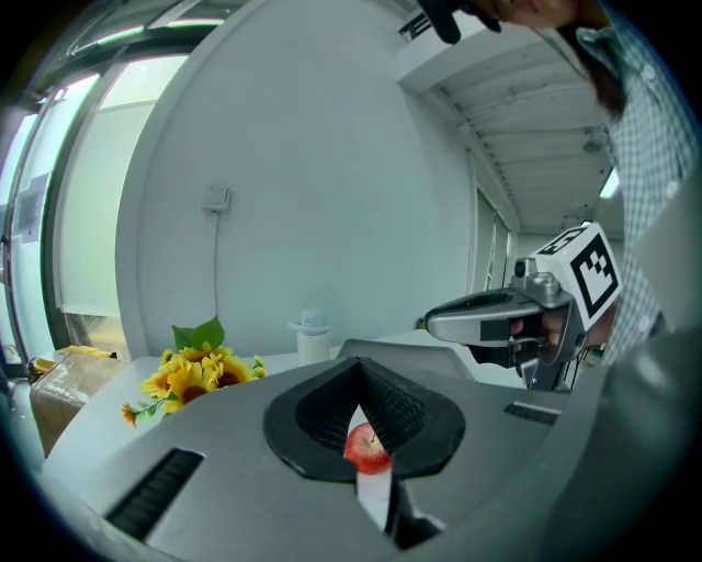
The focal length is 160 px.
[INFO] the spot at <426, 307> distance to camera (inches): 42.6
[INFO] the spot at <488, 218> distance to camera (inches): 87.4
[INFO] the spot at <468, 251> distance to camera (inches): 55.9
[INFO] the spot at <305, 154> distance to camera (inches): 21.3
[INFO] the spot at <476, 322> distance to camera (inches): 4.9
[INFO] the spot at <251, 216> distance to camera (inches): 19.2
